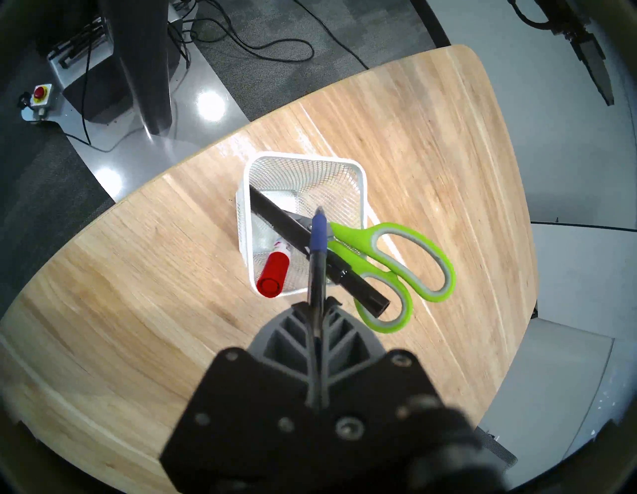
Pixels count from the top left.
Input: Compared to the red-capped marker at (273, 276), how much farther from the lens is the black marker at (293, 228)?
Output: About 36 mm
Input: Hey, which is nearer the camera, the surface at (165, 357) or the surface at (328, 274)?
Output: The surface at (328, 274)
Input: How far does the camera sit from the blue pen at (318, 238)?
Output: About 151 mm
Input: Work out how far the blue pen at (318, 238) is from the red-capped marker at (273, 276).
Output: About 38 mm
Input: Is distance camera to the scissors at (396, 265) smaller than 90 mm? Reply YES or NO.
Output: NO
